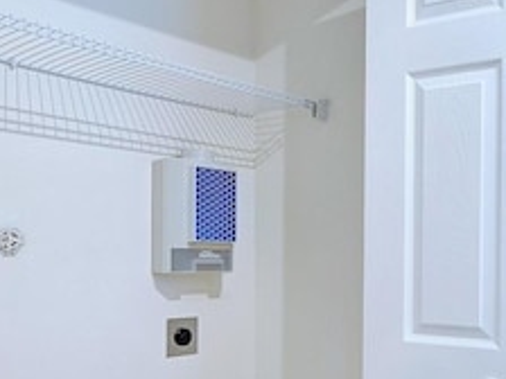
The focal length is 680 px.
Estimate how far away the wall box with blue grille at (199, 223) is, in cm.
212.9
